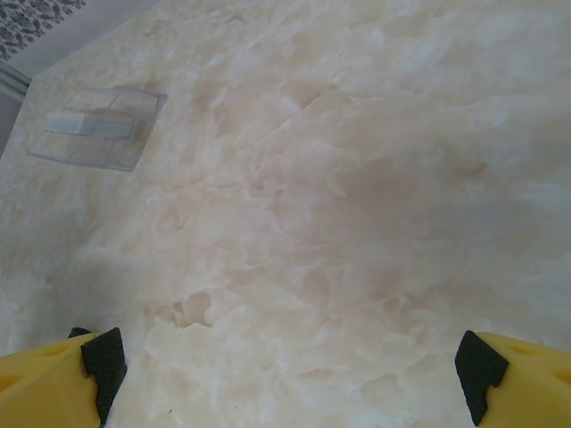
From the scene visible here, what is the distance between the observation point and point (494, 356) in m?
0.079

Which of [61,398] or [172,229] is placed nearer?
[61,398]

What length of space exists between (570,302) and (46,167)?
59.4 cm

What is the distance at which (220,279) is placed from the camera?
0.882ft

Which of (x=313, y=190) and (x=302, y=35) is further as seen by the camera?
(x=302, y=35)

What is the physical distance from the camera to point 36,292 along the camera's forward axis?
399mm

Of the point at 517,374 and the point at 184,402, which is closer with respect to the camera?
the point at 517,374

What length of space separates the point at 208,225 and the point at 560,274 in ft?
0.774

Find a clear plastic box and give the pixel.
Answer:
[99,125]

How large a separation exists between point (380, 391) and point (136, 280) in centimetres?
23.1

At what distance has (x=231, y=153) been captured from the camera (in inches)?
12.23

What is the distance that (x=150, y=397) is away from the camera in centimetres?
26.5

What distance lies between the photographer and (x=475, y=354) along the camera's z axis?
87 mm

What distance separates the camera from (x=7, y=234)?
49.2cm

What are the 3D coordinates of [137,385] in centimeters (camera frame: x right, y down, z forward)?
(-11.7, 13.3, 27.5)

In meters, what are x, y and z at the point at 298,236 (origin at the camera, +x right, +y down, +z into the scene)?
(0.009, 0.013, 0.247)

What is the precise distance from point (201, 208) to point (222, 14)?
0.241 m

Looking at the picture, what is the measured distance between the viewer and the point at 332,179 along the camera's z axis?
0.248 m
